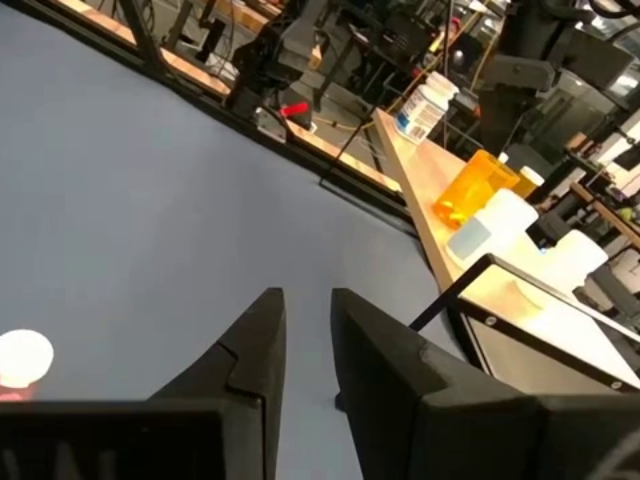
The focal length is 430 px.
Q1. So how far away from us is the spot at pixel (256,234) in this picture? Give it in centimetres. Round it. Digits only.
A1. 49

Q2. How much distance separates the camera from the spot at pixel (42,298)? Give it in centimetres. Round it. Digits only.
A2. 28

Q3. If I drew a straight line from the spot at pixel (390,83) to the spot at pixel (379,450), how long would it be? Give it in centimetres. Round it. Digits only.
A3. 374

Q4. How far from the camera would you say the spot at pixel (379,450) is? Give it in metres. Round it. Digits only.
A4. 0.08

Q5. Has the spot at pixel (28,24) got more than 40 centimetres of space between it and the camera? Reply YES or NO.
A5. YES

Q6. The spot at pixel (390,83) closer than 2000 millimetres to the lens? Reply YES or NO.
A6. NO

